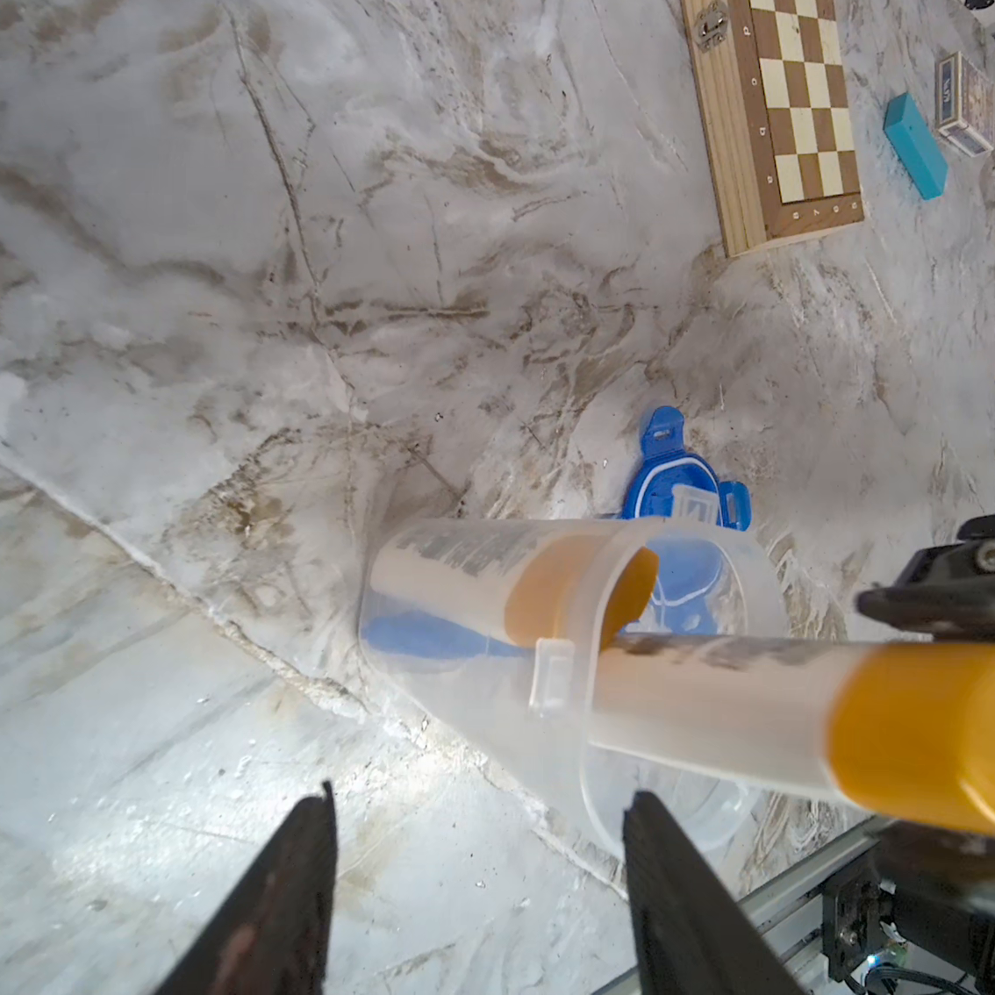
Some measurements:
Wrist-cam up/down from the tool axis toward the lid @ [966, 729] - up
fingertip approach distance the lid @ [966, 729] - 0.5cm
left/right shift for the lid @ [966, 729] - right by 7.6cm
